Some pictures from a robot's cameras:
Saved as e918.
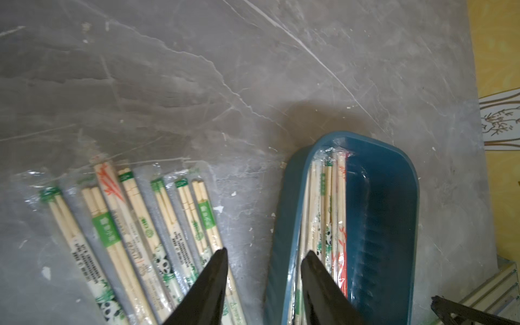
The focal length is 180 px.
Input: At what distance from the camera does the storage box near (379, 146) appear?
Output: 19.6 centimeters
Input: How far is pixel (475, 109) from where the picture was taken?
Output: 38.6 centimeters
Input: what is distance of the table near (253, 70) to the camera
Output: 21.9 centimeters
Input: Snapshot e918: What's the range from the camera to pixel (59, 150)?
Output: 15.5 centimeters
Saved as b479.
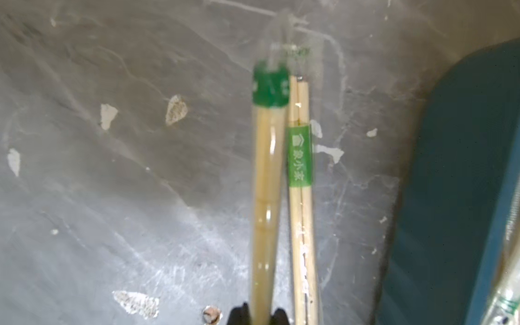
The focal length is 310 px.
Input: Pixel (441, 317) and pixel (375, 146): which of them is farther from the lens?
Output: pixel (375, 146)
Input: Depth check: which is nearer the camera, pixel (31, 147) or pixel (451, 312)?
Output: pixel (451, 312)
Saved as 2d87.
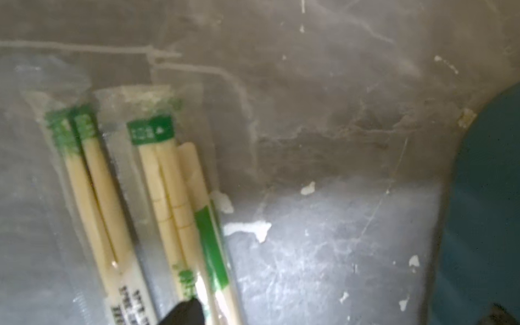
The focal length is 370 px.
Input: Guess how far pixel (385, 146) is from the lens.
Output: 13.1 centimeters
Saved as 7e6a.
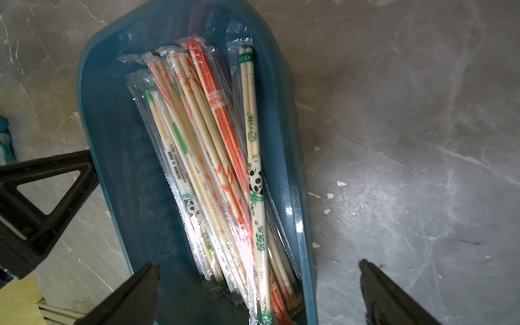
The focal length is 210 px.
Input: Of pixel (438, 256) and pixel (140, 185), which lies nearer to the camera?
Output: pixel (438, 256)
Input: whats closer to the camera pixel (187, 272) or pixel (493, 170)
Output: pixel (493, 170)
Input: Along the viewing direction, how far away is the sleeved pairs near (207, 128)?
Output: 16.5 centimeters
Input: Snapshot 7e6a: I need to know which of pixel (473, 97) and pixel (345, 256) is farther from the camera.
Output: pixel (345, 256)
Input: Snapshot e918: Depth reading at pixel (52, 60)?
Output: 15.6 centimeters
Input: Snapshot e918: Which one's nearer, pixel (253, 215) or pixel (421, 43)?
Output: pixel (253, 215)
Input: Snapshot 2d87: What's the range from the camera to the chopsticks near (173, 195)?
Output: 12.1 centimeters
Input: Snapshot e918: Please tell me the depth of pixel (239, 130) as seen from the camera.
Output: 20.9 centimeters
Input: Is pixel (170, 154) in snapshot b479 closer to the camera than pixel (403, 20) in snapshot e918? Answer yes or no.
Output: yes
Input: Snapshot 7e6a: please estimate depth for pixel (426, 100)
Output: 13.2 centimeters
